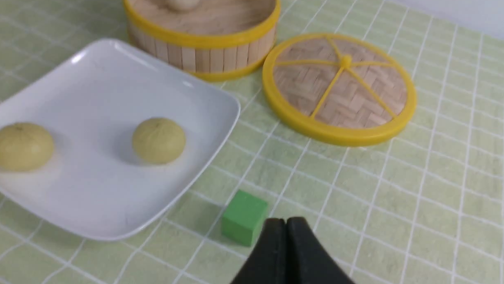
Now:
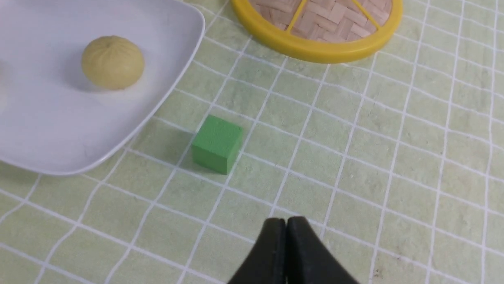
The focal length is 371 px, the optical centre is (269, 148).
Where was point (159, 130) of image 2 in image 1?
[192, 203]
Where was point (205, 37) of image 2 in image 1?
[238, 120]
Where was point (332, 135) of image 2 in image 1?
[351, 214]
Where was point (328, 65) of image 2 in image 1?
[347, 148]
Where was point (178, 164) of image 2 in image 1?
[207, 235]
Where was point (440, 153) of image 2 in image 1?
[454, 236]
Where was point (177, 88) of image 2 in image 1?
[210, 165]
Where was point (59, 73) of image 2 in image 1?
[110, 148]
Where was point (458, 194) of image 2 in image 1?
[473, 279]
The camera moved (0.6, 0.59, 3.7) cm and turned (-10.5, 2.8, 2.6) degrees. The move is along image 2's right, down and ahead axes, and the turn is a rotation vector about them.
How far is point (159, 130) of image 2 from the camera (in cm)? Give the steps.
In image 1: (192, 203)
Lens distortion: small
Corrected for the turn = (192, 203) rotated by (10.5, -2.8, -2.6) degrees = (175, 139)
Parallax in x = 175 - 159 = 16 px
Pixels from centre = 175 - 269 = -94 px
Depth = (focal length × move right - pixels from centre × move ahead) / parallax = (371 × 0.6 - (-94) × 3.7) / 16 = (222.6 - (-347.8)) / 16 = 570.4 / 16 = 35.6 cm
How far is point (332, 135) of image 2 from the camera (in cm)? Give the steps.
In image 1: (351, 214)
Lens distortion: small
Corrected for the turn = (351, 214) rotated by (10.5, -2.8, -2.6) degrees = (332, 142)
Parallax in y = 142 - 135 = 7 px, too small to triangulate
Depth by eye ≈ 38.8 cm
